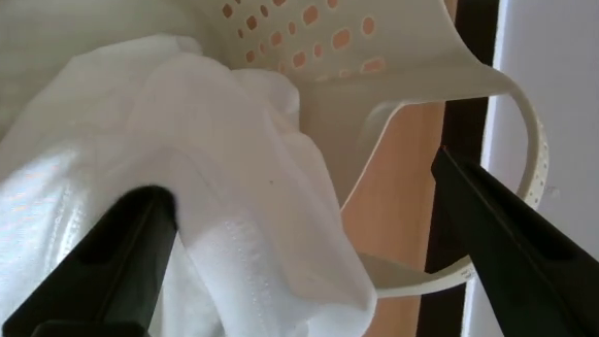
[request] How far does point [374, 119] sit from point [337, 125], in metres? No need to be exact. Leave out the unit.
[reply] 0.04
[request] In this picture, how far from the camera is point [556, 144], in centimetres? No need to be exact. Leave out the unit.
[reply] 53
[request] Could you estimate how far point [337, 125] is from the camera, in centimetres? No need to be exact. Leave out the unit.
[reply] 28
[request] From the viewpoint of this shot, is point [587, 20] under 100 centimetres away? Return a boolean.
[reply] True
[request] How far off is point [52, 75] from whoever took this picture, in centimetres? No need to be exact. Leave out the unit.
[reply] 38
